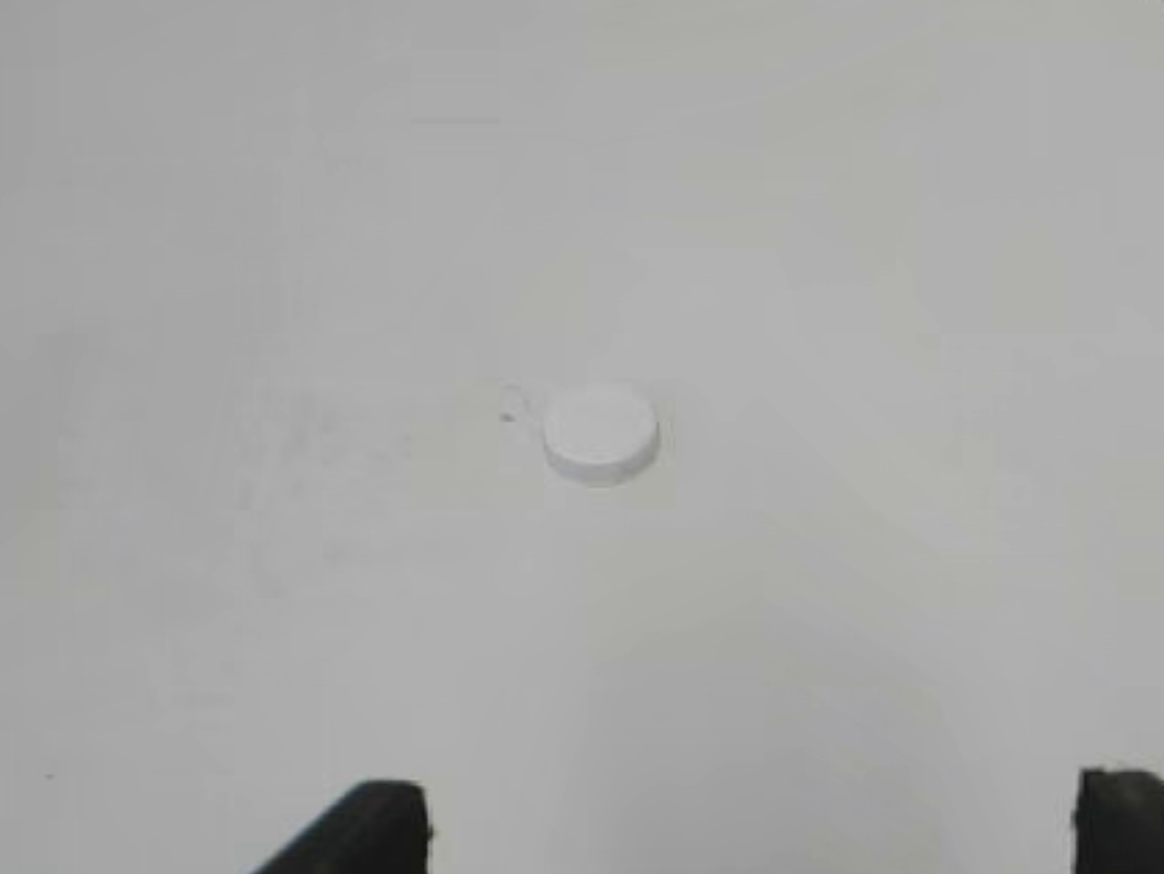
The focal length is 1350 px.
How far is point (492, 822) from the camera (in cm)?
38.2
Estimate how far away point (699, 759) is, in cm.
39.6
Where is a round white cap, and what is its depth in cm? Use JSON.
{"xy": [602, 428], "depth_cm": 46.9}
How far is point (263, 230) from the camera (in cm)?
53.1
